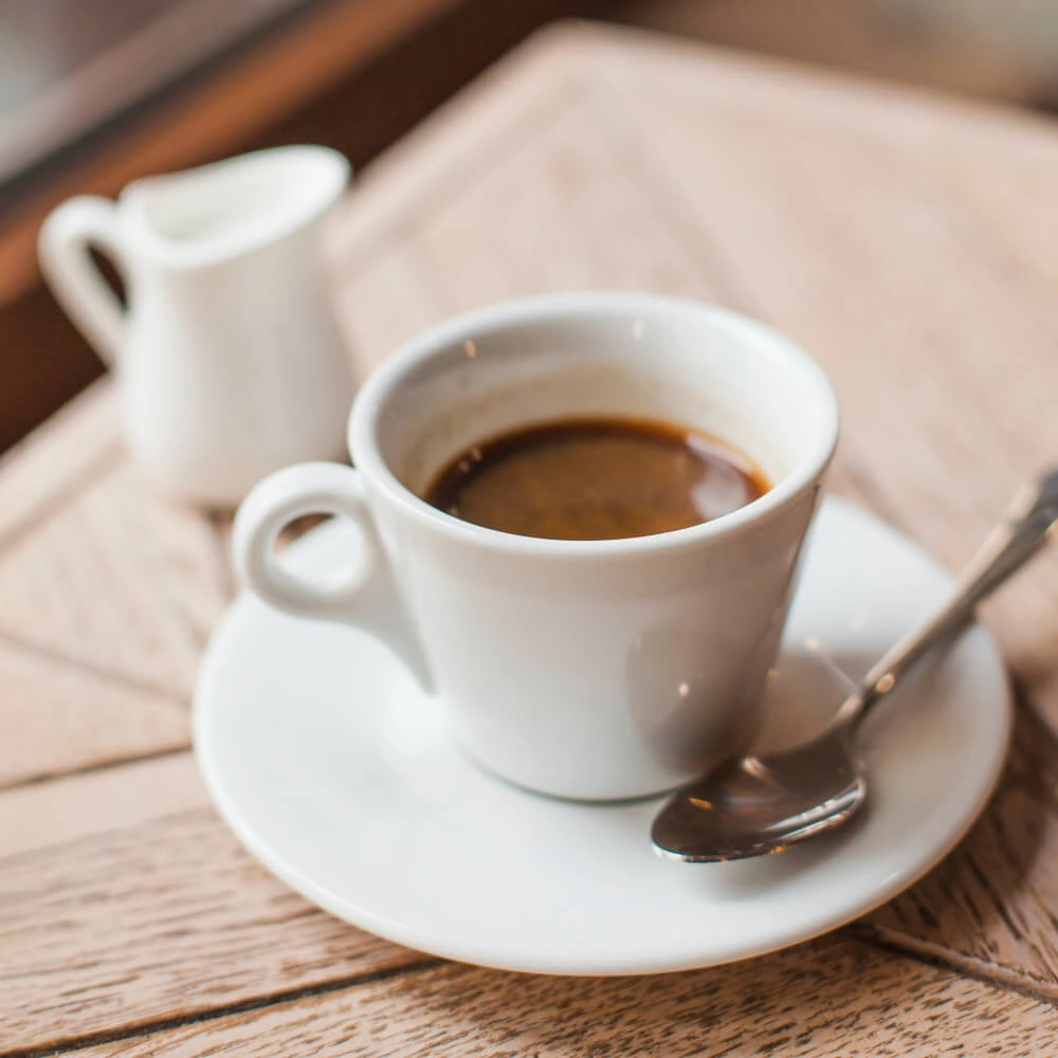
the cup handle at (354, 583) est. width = 0.023 metres
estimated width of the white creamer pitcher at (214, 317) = 0.054 metres
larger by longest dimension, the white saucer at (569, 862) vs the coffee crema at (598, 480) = The white saucer
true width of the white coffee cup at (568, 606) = 0.086 metres
